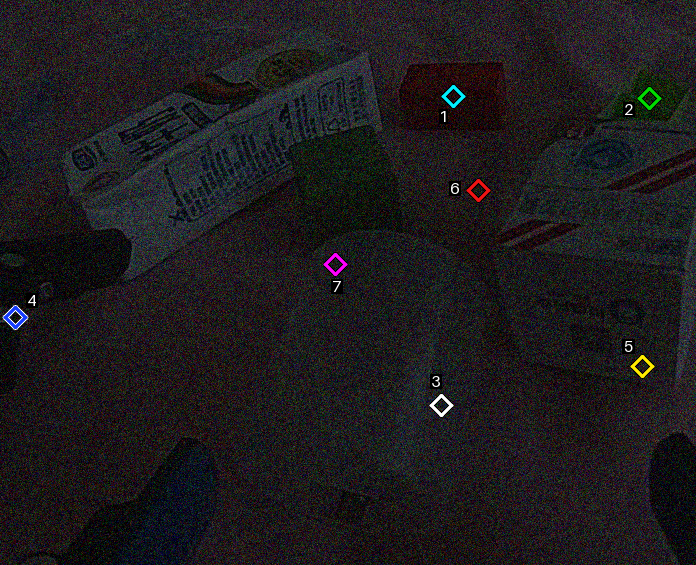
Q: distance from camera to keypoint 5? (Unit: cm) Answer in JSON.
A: {"answer_cm": 13.1}
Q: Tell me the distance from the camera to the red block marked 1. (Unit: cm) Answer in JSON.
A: {"answer_cm": 22.2}
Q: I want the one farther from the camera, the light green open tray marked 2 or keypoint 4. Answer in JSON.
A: {"answer": "light green open tray marked 2"}
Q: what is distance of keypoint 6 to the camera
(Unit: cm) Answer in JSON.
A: {"answer_cm": 20.4}
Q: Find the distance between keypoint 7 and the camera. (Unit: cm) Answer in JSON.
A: {"answer_cm": 13.8}
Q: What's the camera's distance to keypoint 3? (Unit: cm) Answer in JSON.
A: {"answer_cm": 12.0}
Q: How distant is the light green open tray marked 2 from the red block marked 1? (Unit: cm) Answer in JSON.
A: {"answer_cm": 7.5}
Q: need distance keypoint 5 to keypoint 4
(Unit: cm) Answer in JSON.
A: {"answer_cm": 14.8}
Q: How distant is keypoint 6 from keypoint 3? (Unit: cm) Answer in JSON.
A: {"answer_cm": 10.5}
